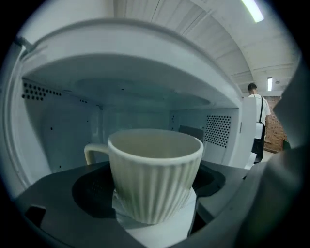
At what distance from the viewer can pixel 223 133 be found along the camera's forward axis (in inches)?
8.31
